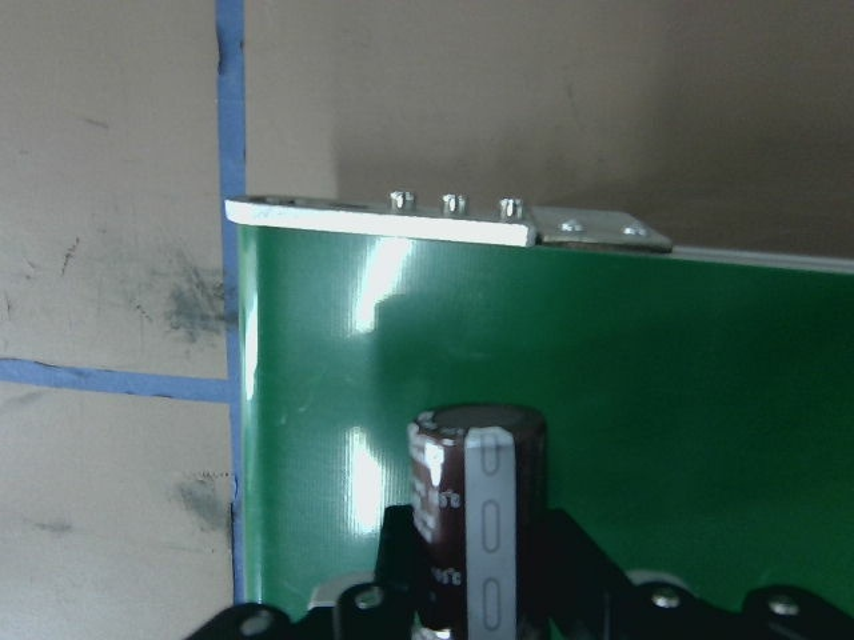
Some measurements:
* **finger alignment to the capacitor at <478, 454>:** 3 millimeters to the left, 35 millimeters up
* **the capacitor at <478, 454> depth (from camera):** 123 millimeters
